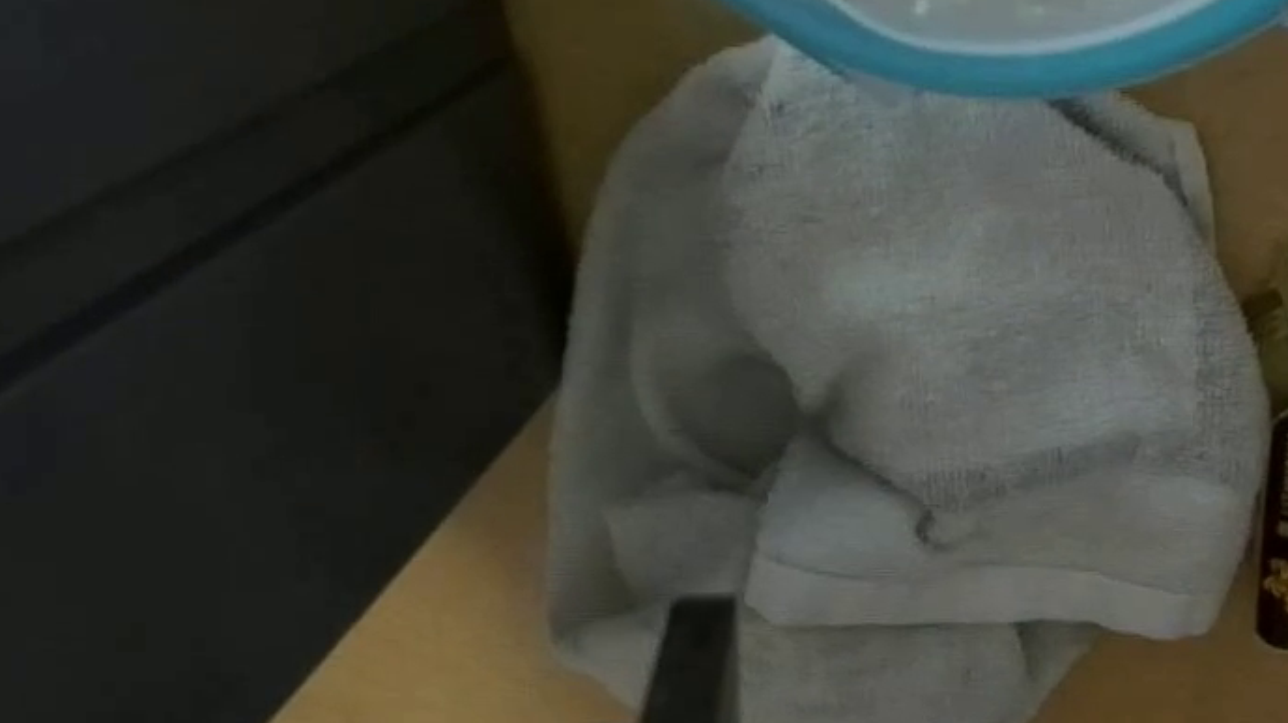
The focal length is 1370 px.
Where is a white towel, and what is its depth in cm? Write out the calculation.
Pixel: (913, 428)
Endpoints: (562, 389), (1254, 502)
Span in the image = √((1254 − 562)² + (502 − 389)²) = 701 px
Real span ≈ 17.7 cm
Depth = focal length × real span / span in the image = 1370 × 17.7 / 701 = 34.6 cm
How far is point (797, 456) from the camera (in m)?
0.348
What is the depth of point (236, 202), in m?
0.250
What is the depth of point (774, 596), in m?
0.351
